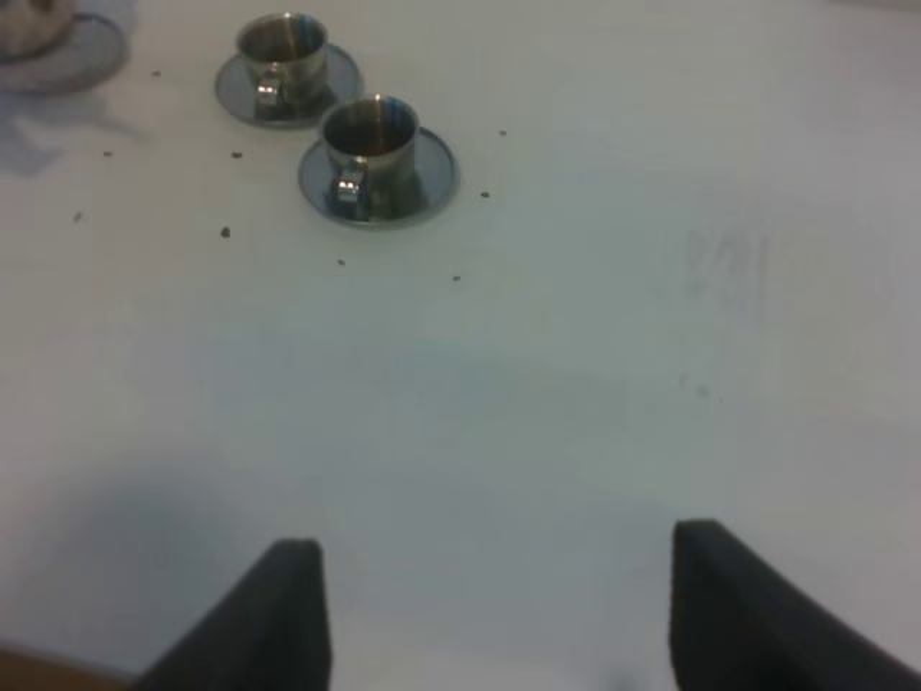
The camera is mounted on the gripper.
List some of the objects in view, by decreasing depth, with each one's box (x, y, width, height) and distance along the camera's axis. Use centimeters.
metal saucer: [0, 13, 128, 81], 60.9 cm
metal saucer: [214, 45, 149, 83], 58.3 cm
metal cup: [236, 13, 92, 96], 57.0 cm
metal saucer: [298, 128, 161, 99], 52.7 cm
metal cup: [321, 95, 99, 111], 51.7 cm

